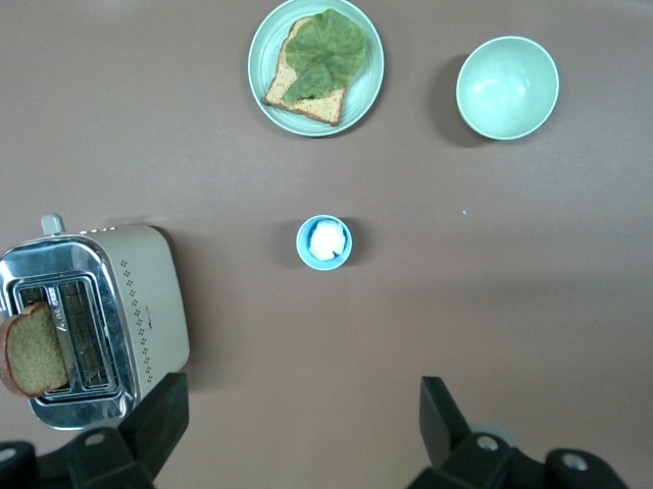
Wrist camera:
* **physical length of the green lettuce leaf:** 0.144 m
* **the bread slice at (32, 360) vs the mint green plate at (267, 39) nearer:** the bread slice
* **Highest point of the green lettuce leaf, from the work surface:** 0.040 m
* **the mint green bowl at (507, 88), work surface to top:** 0.041 m
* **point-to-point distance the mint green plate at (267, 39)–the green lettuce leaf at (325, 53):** 0.094 m
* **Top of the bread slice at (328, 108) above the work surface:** 0.028 m
